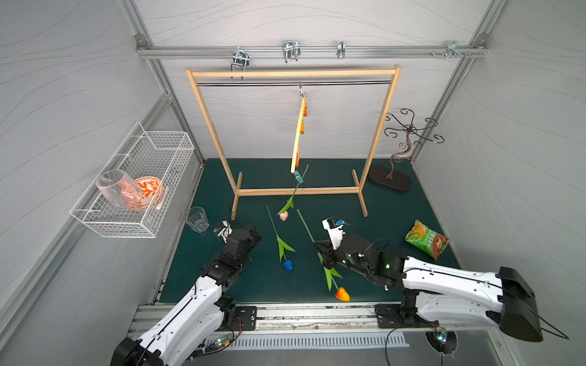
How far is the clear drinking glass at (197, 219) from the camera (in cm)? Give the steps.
True span ≈ 11.2 cm
Edge pixels: (197, 206), (197, 232)
Span in pixels = 232 − 206 = 26 px
Focal length ≈ 220 px
Distance = focal length × true span ÷ span in pixels = 220 × 11.2 ÷ 26 = 94.8 cm
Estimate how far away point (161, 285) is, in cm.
83.4
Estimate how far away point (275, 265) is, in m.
0.86
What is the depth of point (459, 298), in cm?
48.8
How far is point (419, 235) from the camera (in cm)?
90.8
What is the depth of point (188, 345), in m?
0.52
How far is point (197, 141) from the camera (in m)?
1.18
